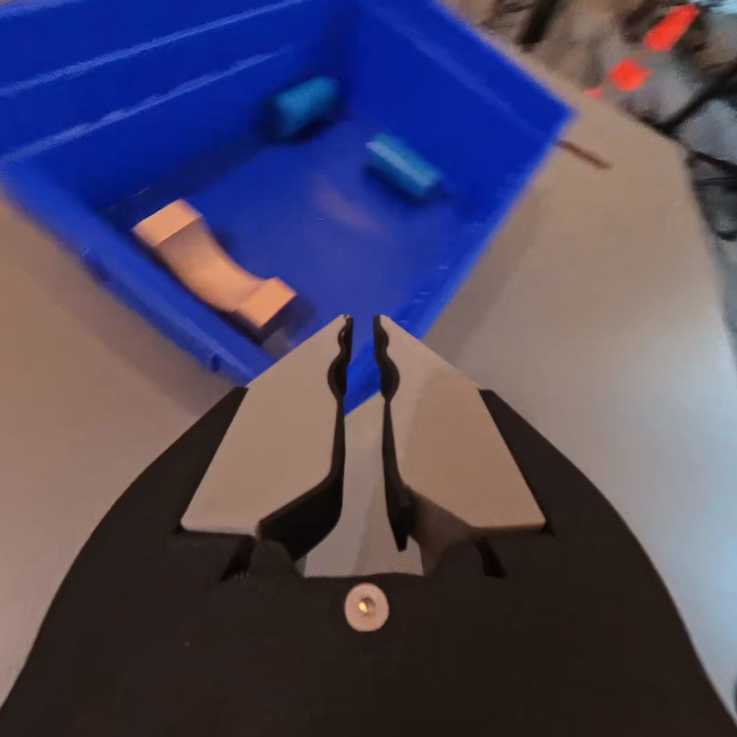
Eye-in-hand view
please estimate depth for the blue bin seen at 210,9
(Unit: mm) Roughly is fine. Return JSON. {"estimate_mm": 208}
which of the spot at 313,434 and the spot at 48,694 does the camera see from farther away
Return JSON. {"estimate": "spot at 313,434"}
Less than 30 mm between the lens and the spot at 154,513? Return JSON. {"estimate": false}
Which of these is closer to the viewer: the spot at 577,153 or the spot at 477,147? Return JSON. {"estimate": "spot at 477,147"}
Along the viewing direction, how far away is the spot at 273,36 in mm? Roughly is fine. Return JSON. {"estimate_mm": 251}
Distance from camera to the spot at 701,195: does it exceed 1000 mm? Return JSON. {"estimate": true}
